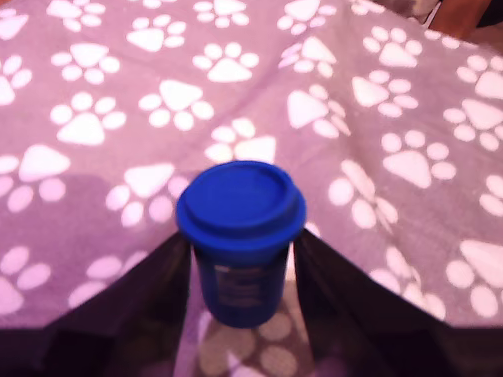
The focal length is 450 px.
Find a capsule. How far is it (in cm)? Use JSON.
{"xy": [242, 227], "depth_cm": 10.7}
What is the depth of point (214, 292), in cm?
12.5
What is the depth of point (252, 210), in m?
0.113
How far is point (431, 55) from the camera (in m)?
0.249
